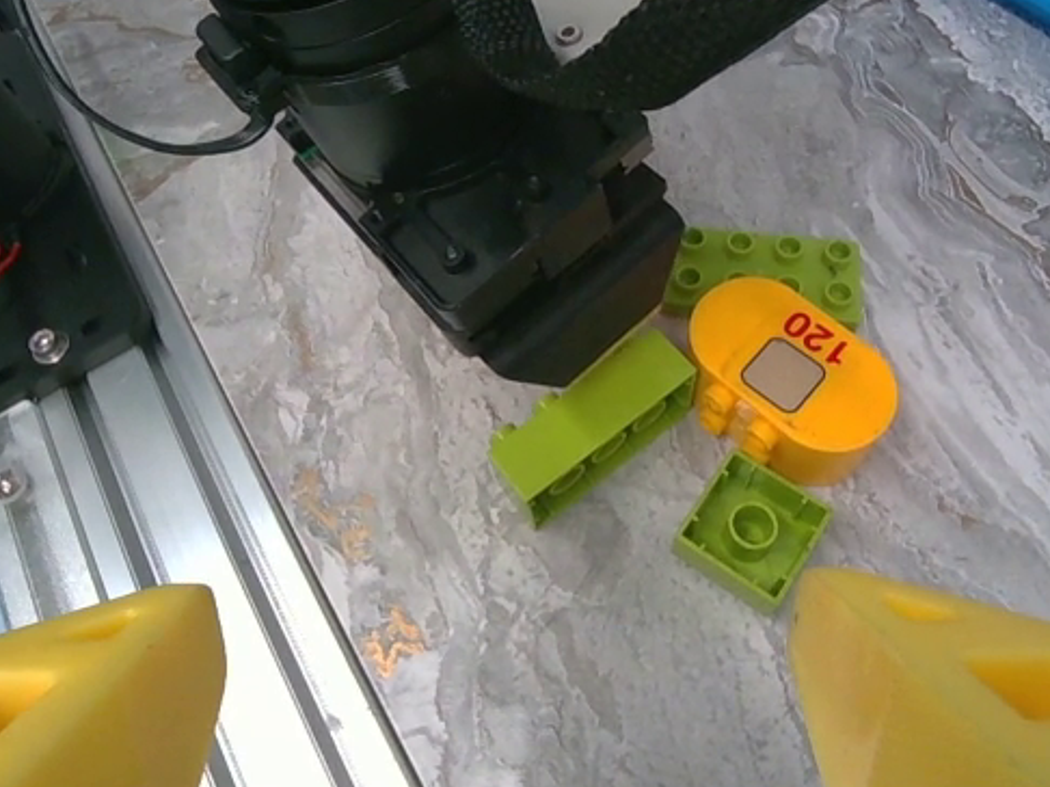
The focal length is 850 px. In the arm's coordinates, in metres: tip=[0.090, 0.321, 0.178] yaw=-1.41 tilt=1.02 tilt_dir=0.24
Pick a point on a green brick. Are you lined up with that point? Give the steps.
Green brick: pixel (634, 394)
Going straight down, the gripper lands at: (582, 749)
Offset right in the image ~ 0.022 m
Offset up in the image ~ 0.088 m
Image right, in the arm's axes = (cos(yaw), sin(yaw)) = (cos(-1.41), sin(-1.41)) = (0.160, -0.987)
Image up, in the arm's axes = (-sin(yaw), cos(yaw)) = (0.987, 0.160)
Move = offset right * image right + offset up * image up = 0.022 * (0.160, -0.987) + 0.088 * (0.987, 0.160) = (0.090, -0.008) m
Goal = tip + move = (0.090, 0.321) + (0.090, -0.008) = (0.180, 0.313) m
Length of the move = sqrt(0.090**2 + (-0.008)**2) = 0.090 m
Lined up (within 0.02 m)? 0.090 >= 0.02, so no
